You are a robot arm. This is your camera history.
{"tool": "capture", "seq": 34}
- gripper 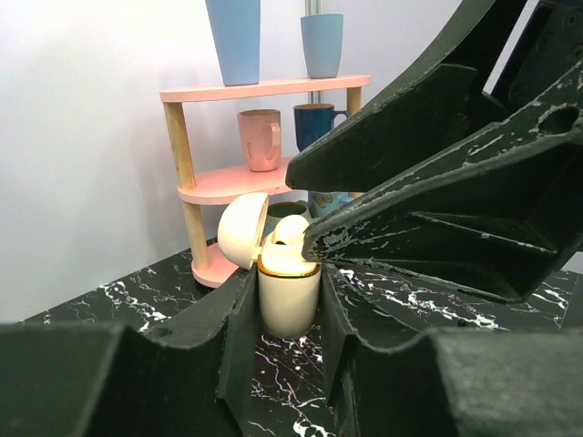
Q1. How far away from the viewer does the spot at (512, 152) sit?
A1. The picture puts the spot at (512, 152) at a depth of 3.8 in.

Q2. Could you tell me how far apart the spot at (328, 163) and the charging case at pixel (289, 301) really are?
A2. A straight line from the spot at (328, 163) to the charging case at pixel (289, 301) would be 2.5 in long.

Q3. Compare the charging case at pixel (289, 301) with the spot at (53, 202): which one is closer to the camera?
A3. Weighing the charging case at pixel (289, 301) against the spot at (53, 202) for camera distance, the nearer is the charging case at pixel (289, 301).

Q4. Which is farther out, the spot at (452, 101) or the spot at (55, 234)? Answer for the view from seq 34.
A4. For the spot at (452, 101) versus the spot at (55, 234), the deeper object is the spot at (55, 234).

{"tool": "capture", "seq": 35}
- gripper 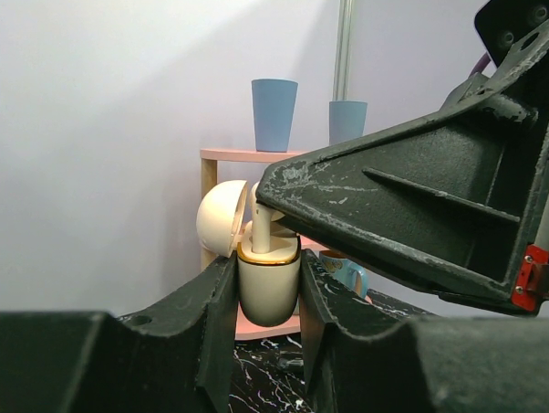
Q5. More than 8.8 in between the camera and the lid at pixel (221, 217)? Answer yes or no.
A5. No

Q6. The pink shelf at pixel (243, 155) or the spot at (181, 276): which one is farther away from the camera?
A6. In this photo, of the pink shelf at pixel (243, 155) and the spot at (181, 276), the more distant one is the spot at (181, 276).

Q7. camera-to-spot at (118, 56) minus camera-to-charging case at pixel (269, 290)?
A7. With the charging case at pixel (269, 290) set to zero depth, the spot at (118, 56) sits at 21.2 in.

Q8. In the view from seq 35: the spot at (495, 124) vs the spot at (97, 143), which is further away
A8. Of the spot at (495, 124) and the spot at (97, 143), the more remote from the camera is the spot at (97, 143).

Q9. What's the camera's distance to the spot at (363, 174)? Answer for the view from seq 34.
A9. Seen from the camera, the spot at (363, 174) lies at a depth of 6.1 in.

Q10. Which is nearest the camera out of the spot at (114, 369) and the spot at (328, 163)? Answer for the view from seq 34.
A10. The spot at (114, 369) and the spot at (328, 163) differ in depth, and the closer of them is the spot at (114, 369).

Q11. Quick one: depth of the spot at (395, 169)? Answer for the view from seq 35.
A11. Relative to the camera, the spot at (395, 169) sits at a depth of 4.6 in.

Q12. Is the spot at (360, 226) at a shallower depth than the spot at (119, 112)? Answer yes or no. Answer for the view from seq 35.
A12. Yes

